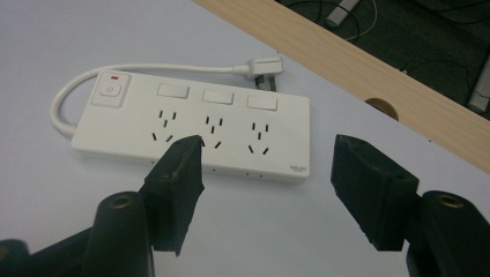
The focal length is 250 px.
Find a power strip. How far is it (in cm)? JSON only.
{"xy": [147, 110], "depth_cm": 23.7}
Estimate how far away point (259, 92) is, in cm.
25.5
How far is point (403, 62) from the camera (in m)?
1.142
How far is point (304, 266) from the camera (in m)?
0.217
